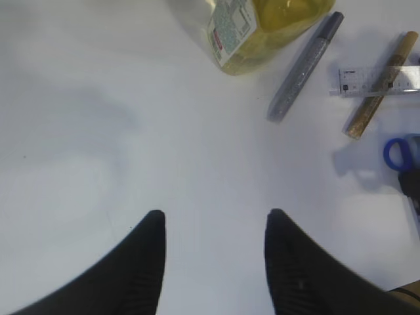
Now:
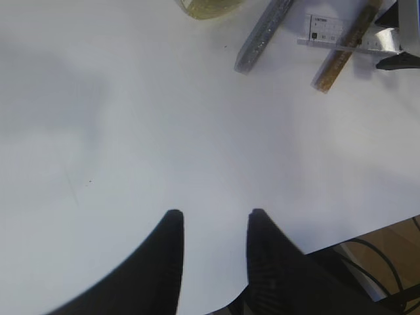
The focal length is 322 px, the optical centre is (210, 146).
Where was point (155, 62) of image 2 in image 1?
[192, 114]
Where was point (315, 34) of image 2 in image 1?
[346, 86]
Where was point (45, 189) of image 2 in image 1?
[91, 234]
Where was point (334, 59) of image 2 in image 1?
[364, 106]
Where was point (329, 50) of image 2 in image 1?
[359, 98]
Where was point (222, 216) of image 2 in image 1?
[257, 263]
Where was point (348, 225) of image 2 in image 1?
[389, 275]
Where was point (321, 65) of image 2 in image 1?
[352, 113]
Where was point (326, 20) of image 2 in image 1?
[355, 71]
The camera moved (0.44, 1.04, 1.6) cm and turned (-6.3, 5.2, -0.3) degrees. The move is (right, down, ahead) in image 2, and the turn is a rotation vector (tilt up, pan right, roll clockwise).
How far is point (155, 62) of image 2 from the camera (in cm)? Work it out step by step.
Match in image 1: (192, 114)
Lens distortion: small
Without the rotation = (192, 114) rotated by (6.3, -5.2, 0.3) degrees = (162, 77)
Shift in y = 77 - 62 = 15 px
Pixels from centre = 77 - 146 = -69 px
Depth = (focal length × move down - pixels from centre × move ahead) / shift = (322 × 1.04 - (-69) × 1.6) / 15 = (334.88 - (-110.4)) / 15 = 445.28 / 15 = 29.7 cm
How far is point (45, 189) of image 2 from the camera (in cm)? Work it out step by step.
Match in image 1: (91, 234)
Lens distortion: small
Without the rotation = (91, 234) rotated by (6.3, -5.2, 0.3) degrees = (59, 199)
Shift in x = 59 - 45 = 14 px
Pixels from centre = 59 - 210 = -151 px
Depth = (focal length × move right - pixels from centre × move ahead) / shift = (322 × 0.44 - (-151) × 1.6) / 14 = (141.68 - (-241.6)) / 14 = 383.28 / 14 = 27.4 cm
